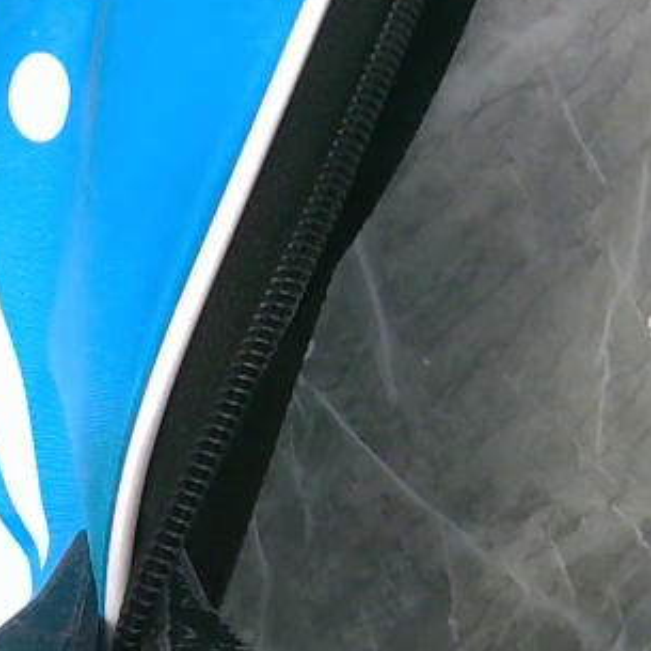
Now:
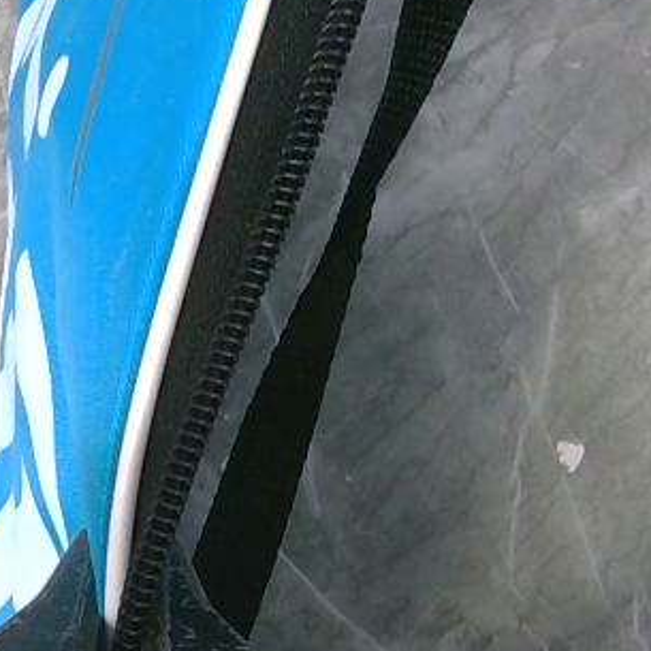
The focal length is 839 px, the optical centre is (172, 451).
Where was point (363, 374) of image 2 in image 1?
[440, 256]
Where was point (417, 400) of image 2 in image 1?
[497, 280]
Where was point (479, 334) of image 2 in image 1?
[562, 209]
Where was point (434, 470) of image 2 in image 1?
[516, 351]
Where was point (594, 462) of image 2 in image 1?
out of view
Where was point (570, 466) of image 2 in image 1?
out of view
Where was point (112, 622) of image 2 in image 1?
on the gripper
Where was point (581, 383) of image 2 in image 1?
out of view
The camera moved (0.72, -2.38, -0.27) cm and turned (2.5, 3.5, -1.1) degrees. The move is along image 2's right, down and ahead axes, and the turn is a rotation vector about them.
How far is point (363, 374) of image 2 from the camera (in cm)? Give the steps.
Match in image 1: (440, 256)
Lens distortion: small
With the camera's turn undone = (440, 256) rotated by (-2.5, -3.5, 1.1) degrees = (386, 302)
Shift in y = 302 − 374 = -72 px
Pixels from centre = 302 − 451 = -149 px
Depth = (focal length × move down − pixels from centre × move ahead) ÷ shift = (839 × (-2.38) − (-149) × (-0.27)) ÷ (-72) = (-1996.82 − 40.23) ÷ (-72) = -2037.05 ÷ (-72) = 28.3 cm
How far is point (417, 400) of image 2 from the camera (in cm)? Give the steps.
Match in image 1: (497, 280)
Lens distortion: small
With the camera's turn undone = (497, 280) rotated by (-2.5, -3.5, 1.1) degrees = (440, 327)
Shift in y = 327 − 400 = -73 px
Pixels from centre = 327 − 451 = -124 px
Depth = (focal length × move down − pixels from centre × move ahead) ÷ shift = (839 × (-2.38) − (-124) × (-0.27)) ÷ (-73) = (-1996.82 − 33.48) ÷ (-73) = -2030.3 ÷ (-73) = 27.8 cm
